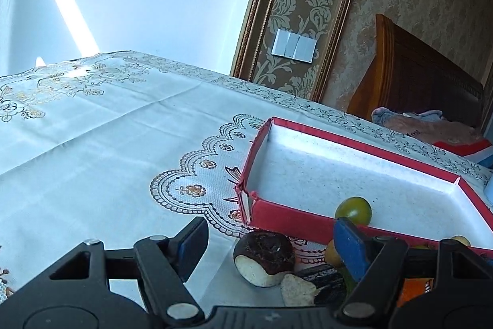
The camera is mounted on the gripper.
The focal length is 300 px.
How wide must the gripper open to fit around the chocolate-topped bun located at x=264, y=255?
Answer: 41 mm
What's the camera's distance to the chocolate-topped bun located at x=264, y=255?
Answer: 186 mm
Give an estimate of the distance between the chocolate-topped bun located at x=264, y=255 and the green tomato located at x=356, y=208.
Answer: 106 mm
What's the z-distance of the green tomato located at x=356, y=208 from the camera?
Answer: 255 mm
